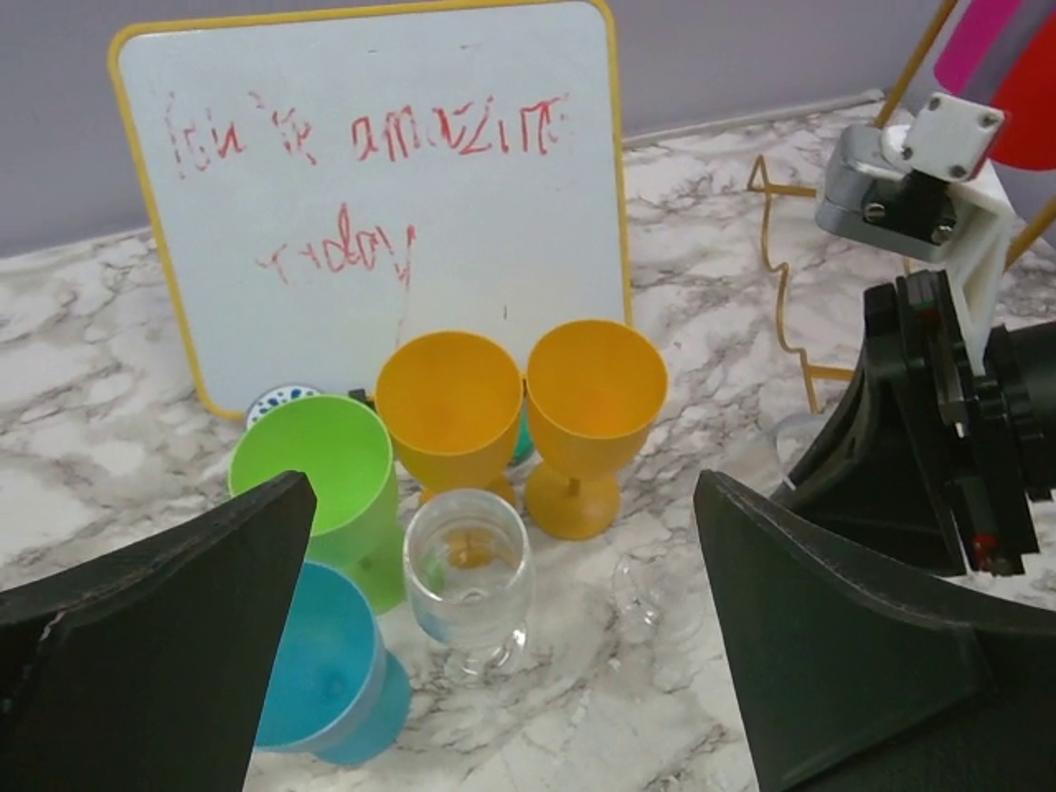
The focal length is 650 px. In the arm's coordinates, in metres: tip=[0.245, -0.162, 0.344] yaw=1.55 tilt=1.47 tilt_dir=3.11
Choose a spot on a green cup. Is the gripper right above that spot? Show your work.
Green cup: pixel (332, 438)
Going straight down, the gripper lands at: (498, 718)
Gap right in the image ~ -0.102 m
Gap up in the image ~ 0.130 m
Image right, in the arm's axes = (cos(yaw), sin(yaw)) = (cos(1.55), sin(1.55)) = (0.021, 1.000)
Image up, in the arm's axes = (-sin(yaw), cos(yaw)) = (-1.000, 0.021)
Move = gap right * image right + gap up * image up = -0.102 * (0.021, 1.000) + 0.130 * (-1.000, 0.021) = (-0.132, -0.099) m
New position = tip + move = (0.245, -0.162) + (-0.132, -0.099) = (0.113, -0.261) m
Length of the move = sqrt((-0.132)**2 + (-0.099)**2) = 0.165 m
Lined up (within 0.02 m)? 0.165 >= 0.02, so no
